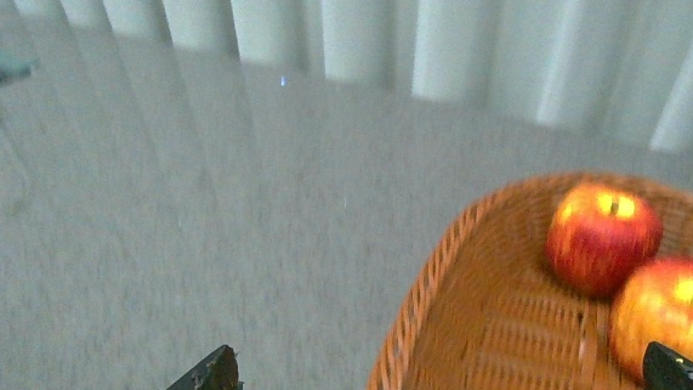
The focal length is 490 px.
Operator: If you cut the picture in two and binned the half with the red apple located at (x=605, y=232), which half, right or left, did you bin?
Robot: Right
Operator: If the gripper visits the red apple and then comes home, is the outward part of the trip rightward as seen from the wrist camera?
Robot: Yes
